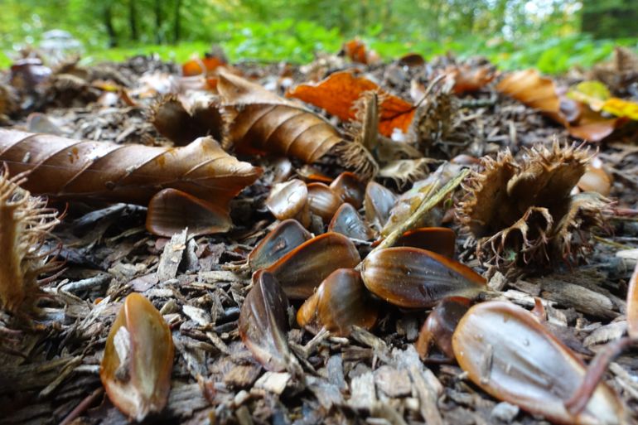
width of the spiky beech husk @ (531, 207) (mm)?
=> 23
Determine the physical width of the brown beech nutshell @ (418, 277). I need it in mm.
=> 8
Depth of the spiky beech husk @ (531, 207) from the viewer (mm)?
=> 78
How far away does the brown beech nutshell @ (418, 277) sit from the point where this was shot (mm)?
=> 76
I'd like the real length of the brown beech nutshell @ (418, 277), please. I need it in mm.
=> 18
